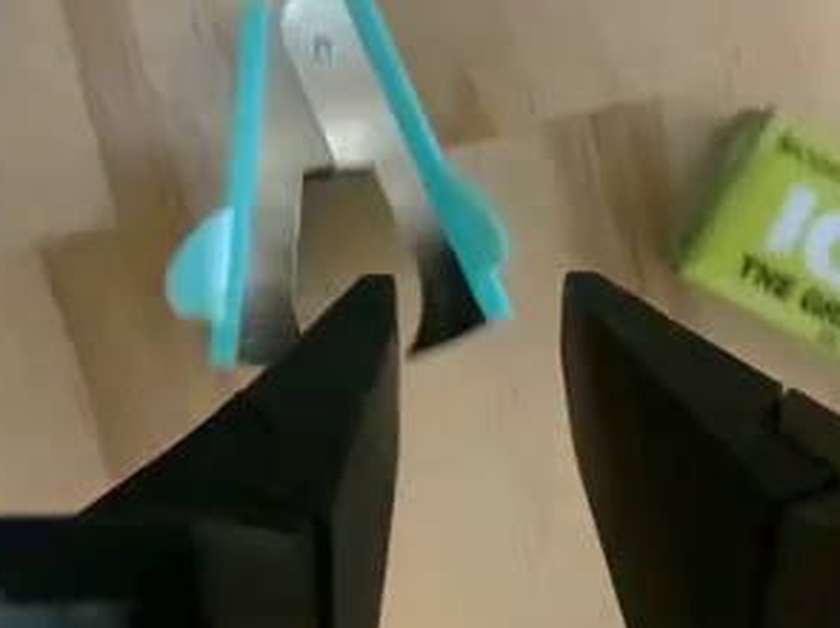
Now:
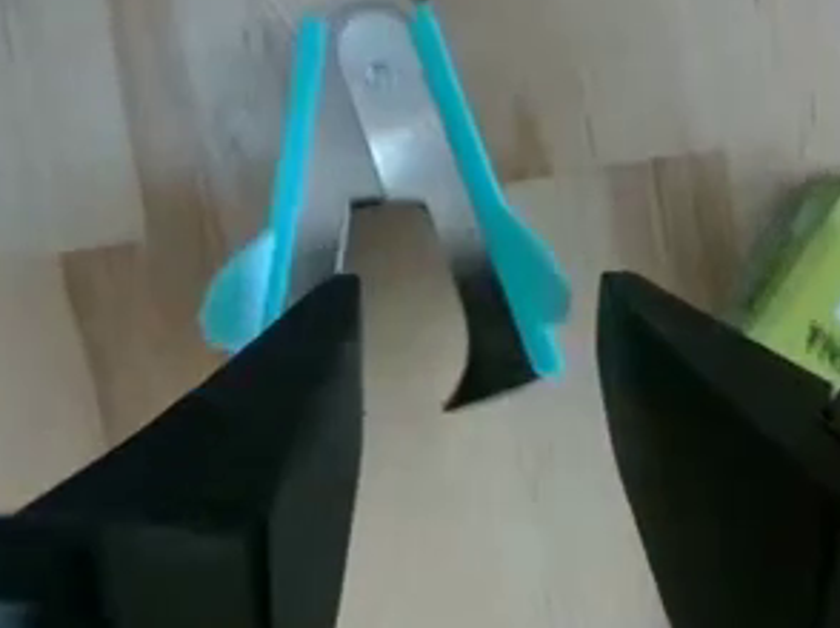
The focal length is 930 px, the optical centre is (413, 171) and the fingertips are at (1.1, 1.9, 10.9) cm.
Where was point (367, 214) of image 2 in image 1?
[319, 184]
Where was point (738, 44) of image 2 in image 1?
out of view
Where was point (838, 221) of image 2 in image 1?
[763, 155]
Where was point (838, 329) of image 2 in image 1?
[770, 258]
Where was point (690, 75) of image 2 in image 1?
[613, 28]
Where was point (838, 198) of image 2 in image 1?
[761, 133]
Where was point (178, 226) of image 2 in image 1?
[144, 209]
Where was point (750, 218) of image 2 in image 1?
[682, 160]
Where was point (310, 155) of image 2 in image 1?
[261, 132]
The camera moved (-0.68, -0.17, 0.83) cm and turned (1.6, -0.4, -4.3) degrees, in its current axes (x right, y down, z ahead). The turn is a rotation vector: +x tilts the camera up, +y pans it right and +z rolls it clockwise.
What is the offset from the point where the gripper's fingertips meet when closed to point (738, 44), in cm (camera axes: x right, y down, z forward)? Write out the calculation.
Match in image 1: out of view, so can't triangulate
Depth ≈ 14.3 cm
Right of the camera = (x - centre x) · depth / focal length = (738 - 413) · 14.3 / 930 = 5.0 cm
Down from the camera = (y - centre y) · depth / focal length = (44 - 171) · 14.3 / 930 = -2.0 cm
Offset = (right, down, depth) - fingertips = (5.0, -2.0, 14.3) - (1.1, 1.9, 10.9) = (3.9, -3.9, 3.4) cm
Between the fingers? no
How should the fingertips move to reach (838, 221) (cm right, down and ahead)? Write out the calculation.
Match in image 1: (763, 155)
Lens distortion: small
Without the rotation = (763, 155) rotated by (-1.6, 0.4, 4.3) degrees = (770, 208)
Parallax in x = 770 - 838 = -68 px
Pixels from centre = 770 - 413 = 357 px
Depth = (focal length · move right - pixels from centre · move ahead) / parallax = (930 · (-0.68) - 357 · 0.83) / (-68) = (-632.4 - 296.31) / (-68) = -928.71 / (-68) = 13.7 cm
Right of the camera = (x - centre x) · depth / focal length = (838 - 413) · 13.7 / 930 = 6.3 cm
Down from the camera = (y - centre y) · depth / focal length = (221 - 171) · 13.7 / 930 = 0.7 cm
Offset = (right, down, depth) - fingertips = (6.3, 0.7, 13.7) - (1.1, 1.9, 10.9) = (5.2, -1.2, 2.8) cm
Between the fingers? no
